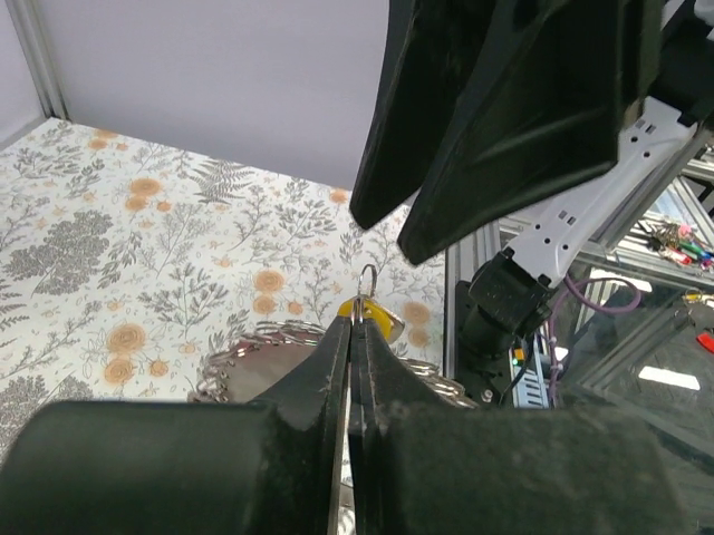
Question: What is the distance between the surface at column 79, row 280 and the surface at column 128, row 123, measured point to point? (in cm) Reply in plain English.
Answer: The surface at column 79, row 280 and the surface at column 128, row 123 sit about 38.8 centimetres from each other.

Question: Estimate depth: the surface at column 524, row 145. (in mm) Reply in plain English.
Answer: From where the picture was taken, the surface at column 524, row 145 is about 140 millimetres away.

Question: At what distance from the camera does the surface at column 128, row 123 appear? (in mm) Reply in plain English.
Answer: In this image, the depth of the surface at column 128, row 123 is roughly 781 millimetres.

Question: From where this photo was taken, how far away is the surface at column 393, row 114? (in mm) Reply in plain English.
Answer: The camera sees the surface at column 393, row 114 at a depth of 158 millimetres.

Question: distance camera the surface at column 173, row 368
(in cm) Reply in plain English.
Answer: Relative to the camera, the surface at column 173, row 368 sits at a depth of 47.1 centimetres.

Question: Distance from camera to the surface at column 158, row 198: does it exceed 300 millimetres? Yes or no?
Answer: Yes

